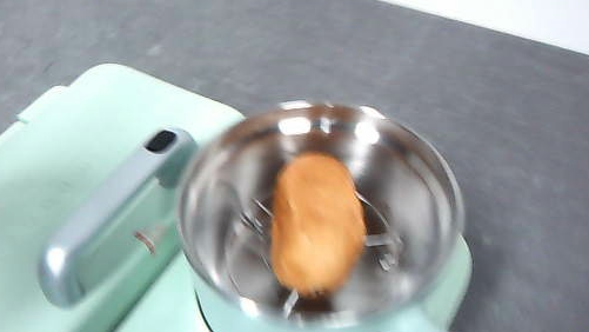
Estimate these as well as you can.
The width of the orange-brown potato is 0.05 m.
